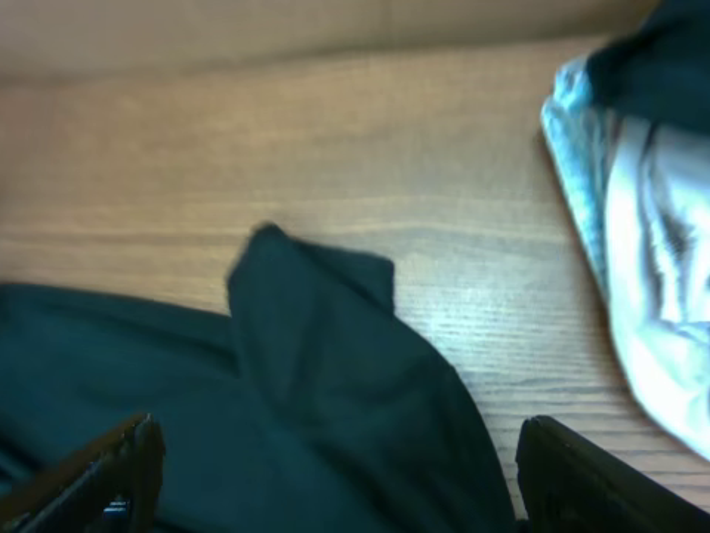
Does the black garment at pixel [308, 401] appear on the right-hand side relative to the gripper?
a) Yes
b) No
b
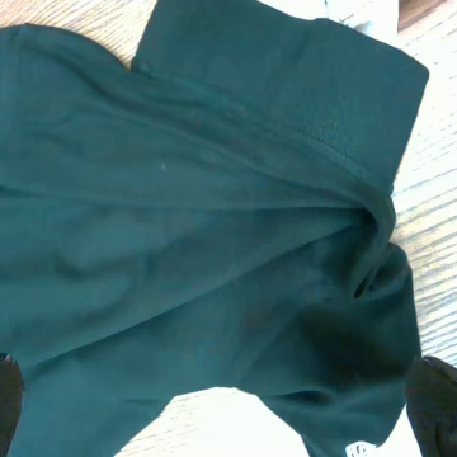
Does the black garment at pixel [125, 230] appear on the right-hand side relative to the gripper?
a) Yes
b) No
b
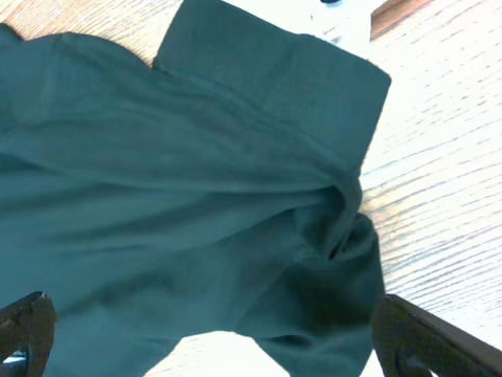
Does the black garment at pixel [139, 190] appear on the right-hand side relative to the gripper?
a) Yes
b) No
b
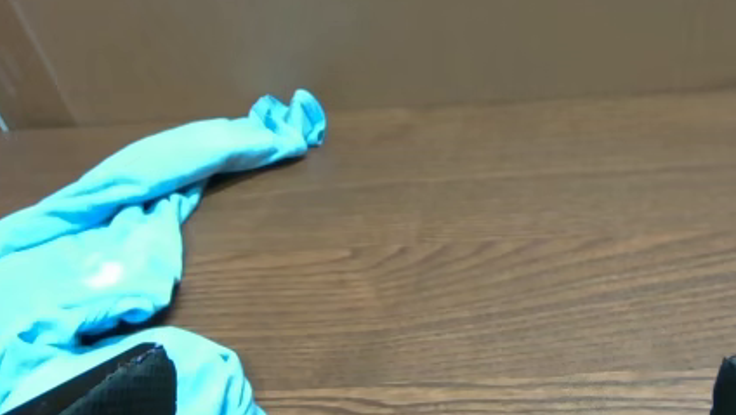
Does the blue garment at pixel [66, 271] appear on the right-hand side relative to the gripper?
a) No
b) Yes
a
